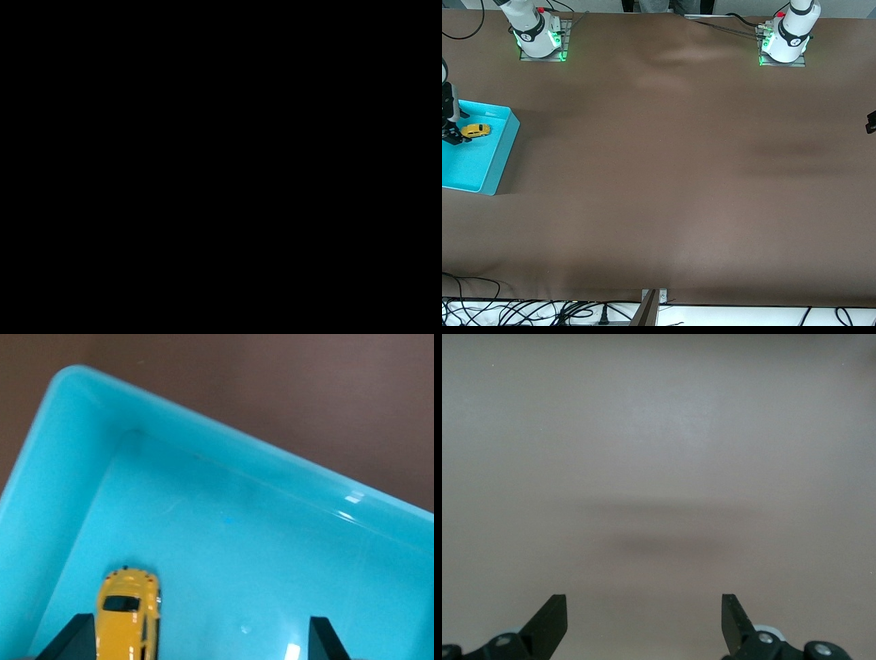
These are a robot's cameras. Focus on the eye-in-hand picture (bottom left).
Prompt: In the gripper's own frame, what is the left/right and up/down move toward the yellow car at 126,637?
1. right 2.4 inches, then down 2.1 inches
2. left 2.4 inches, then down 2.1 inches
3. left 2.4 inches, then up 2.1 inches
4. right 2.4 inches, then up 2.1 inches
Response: 2.

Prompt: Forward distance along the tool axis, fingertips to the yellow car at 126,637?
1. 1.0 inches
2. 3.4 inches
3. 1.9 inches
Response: 2.

